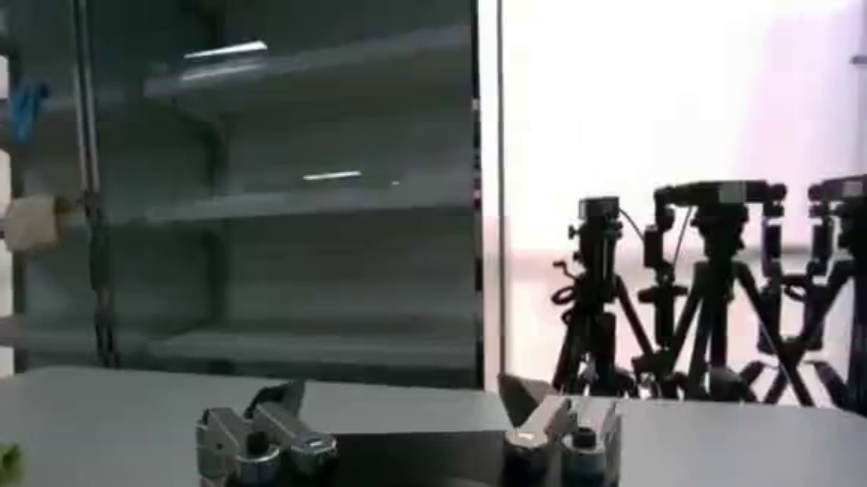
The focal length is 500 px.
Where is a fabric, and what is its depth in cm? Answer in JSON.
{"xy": [32, 234], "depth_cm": 142.4}
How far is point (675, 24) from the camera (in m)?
1.397
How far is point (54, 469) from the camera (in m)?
0.476
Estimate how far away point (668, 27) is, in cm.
140.3
